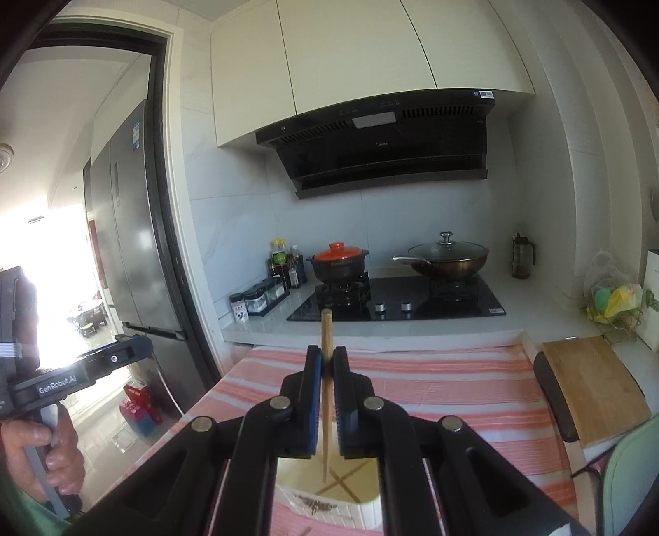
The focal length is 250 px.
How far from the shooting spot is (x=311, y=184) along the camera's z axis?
110.6cm

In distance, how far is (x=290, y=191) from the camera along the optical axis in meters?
1.248

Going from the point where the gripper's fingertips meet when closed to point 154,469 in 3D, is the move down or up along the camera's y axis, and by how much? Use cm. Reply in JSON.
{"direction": "down", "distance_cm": 1.7}

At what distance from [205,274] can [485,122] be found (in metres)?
1.206

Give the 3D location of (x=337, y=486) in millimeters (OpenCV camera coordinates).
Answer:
(18, 295, 285)

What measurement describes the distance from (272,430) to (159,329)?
4.034 feet

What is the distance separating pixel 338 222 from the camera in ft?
4.011

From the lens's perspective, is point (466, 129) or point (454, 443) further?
point (466, 129)

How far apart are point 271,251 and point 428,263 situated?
0.803 meters

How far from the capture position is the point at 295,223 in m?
1.296

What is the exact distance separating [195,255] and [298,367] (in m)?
0.517

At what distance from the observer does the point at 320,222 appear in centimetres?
125.2

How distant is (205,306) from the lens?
2.762 ft

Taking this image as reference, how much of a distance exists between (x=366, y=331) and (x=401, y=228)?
0.609 metres

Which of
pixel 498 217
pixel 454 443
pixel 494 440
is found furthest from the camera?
pixel 498 217

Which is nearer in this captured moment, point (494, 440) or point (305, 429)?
point (305, 429)

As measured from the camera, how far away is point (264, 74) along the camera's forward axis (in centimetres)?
71.5

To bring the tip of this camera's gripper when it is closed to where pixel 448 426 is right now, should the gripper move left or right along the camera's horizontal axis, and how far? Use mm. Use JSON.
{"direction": "right", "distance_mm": 37}

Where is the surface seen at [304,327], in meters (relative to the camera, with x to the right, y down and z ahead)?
(-0.066, 0.138, 0.827)

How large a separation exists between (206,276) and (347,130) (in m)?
0.777

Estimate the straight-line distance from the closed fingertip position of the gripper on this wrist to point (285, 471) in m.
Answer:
0.326

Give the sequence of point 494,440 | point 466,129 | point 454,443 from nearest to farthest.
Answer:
1. point 454,443
2. point 494,440
3. point 466,129

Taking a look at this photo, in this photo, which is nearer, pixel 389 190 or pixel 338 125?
pixel 338 125

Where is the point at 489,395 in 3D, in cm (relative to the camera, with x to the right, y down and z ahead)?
(36.3, 24.2, 43.2)

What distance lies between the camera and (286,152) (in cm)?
96.9

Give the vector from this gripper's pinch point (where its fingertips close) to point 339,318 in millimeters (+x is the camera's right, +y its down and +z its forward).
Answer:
(46, 74, 712)

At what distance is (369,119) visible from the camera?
756 mm
